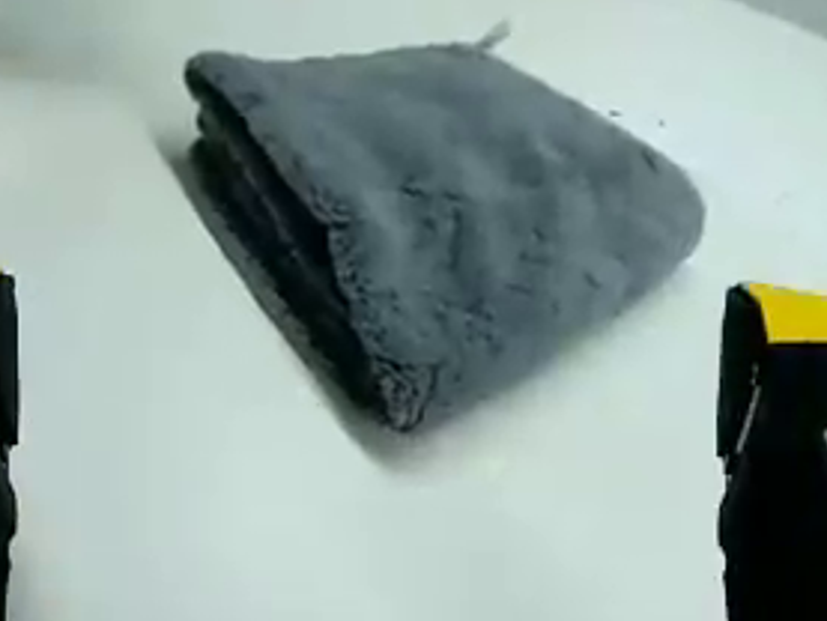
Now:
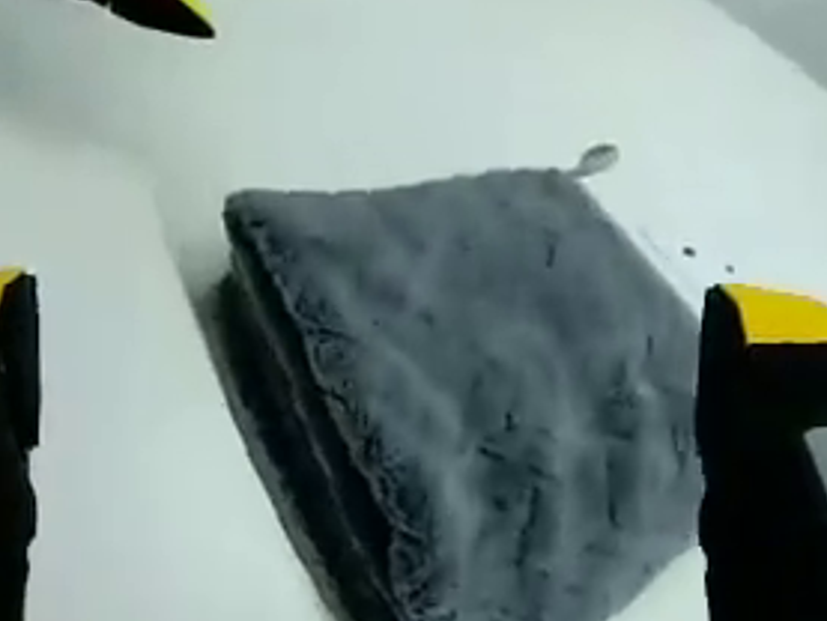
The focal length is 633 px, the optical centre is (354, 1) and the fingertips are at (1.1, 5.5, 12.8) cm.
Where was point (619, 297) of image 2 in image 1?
[515, 92]
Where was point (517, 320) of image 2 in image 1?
[428, 106]
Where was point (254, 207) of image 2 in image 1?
[211, 64]
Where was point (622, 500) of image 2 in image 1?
[545, 223]
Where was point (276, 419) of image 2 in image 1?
[239, 210]
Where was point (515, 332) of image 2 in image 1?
[426, 112]
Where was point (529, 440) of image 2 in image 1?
[444, 177]
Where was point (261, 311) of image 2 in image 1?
[220, 127]
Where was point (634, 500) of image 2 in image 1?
[556, 223]
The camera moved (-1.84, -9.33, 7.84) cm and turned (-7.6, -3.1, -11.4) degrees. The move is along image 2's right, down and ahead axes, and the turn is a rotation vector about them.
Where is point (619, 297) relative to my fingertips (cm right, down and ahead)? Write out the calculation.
In image 1: (515, 92)
Lens distortion: too large to triangulate
Depth by eye ≈ 21.8 cm
Right of the camera ≈ 10.6 cm
Down from the camera ≈ 11.9 cm
Offset = (right, down, depth) - fingertips = (10.6, 11.9, 21.8) - (1.1, 5.5, 12.8) = (9.5, 6.4, 9.0) cm
Would closing now pinch that exact spot? no
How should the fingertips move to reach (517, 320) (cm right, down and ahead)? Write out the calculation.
In image 1: (428, 106)
Lens distortion: too large to triangulate
Depth by eye ≈ 19.4 cm
Right of the camera ≈ 5.7 cm
Down from the camera ≈ 11.1 cm
Offset = (right, down, depth) - fingertips = (5.7, 11.1, 19.4) - (1.1, 5.5, 12.8) = (4.6, 5.6, 6.6) cm
Would closing now pinch that exact spot? no
